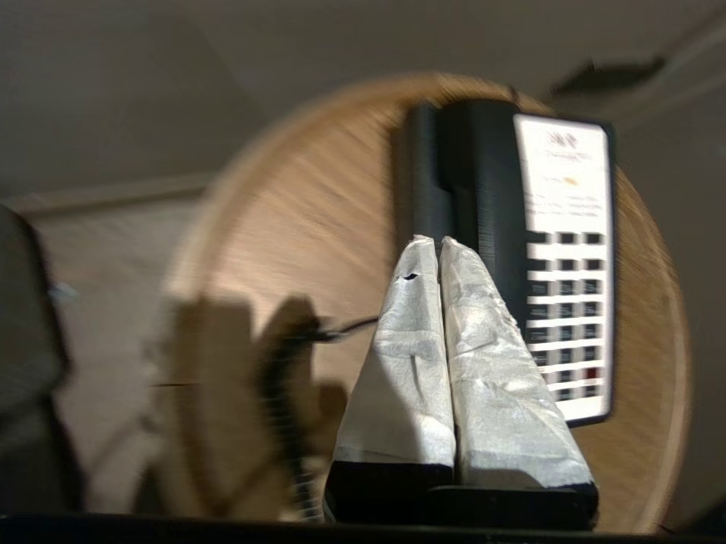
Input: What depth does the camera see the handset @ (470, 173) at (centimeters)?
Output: 28.2 cm.
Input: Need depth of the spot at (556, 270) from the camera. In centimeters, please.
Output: 32.0 cm.
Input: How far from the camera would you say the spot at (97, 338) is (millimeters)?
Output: 790 mm.
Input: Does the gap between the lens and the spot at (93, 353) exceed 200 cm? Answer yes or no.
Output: No.
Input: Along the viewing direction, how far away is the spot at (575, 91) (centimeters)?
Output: 75.1 cm.
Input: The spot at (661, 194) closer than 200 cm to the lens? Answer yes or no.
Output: Yes.
